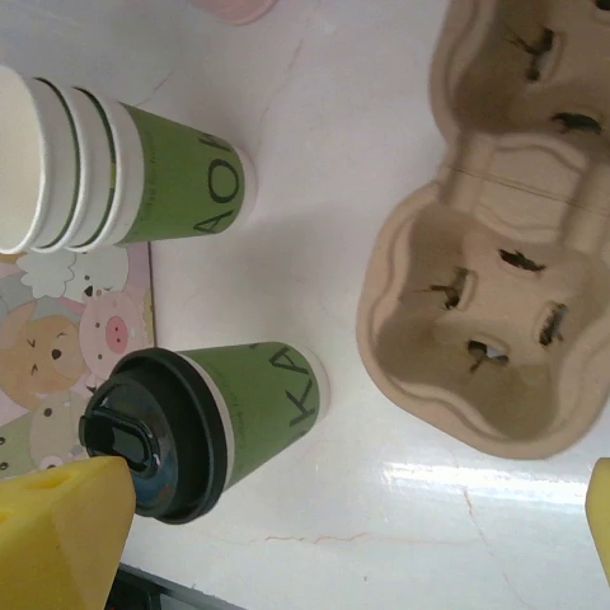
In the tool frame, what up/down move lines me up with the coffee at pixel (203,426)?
down: 7.9 cm

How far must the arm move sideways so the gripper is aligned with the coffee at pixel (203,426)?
left: 7.0 cm

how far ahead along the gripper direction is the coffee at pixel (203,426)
approximately 10.8 cm

